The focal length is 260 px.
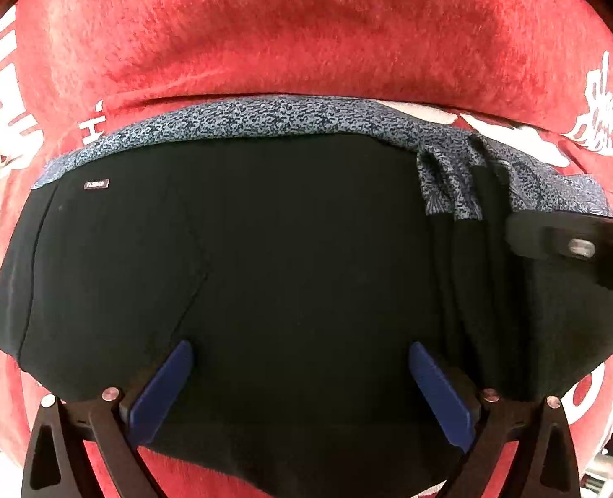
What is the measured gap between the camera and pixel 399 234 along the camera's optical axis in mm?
122

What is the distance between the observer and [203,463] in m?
0.085

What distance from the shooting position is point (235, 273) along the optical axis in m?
0.114

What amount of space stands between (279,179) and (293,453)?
130 mm

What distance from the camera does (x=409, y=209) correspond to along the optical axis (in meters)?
0.126

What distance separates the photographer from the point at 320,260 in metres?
0.117

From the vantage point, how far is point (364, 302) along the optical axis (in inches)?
4.46

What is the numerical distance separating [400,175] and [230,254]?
0.096m

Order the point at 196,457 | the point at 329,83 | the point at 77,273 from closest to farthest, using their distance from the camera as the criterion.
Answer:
the point at 196,457 < the point at 77,273 < the point at 329,83

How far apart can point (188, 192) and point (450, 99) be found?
21.2 centimetres

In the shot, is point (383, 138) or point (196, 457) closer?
point (196, 457)

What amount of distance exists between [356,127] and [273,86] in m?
0.098

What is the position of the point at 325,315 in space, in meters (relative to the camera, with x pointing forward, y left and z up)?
(0.111, -0.008, -0.029)

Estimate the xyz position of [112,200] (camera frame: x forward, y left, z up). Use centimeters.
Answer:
(12.1, 11.4, 3.1)

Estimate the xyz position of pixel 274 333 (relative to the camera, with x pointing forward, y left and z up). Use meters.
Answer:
(0.108, 0.014, -0.036)

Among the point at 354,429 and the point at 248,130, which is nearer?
the point at 354,429

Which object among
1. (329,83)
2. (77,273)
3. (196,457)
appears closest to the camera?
(196,457)

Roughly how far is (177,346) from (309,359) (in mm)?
56

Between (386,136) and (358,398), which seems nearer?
(358,398)

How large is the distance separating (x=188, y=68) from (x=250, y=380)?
23.0 cm

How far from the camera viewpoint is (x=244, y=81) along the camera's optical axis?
0.178m

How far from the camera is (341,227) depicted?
122 millimetres

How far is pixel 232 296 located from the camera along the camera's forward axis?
111 millimetres
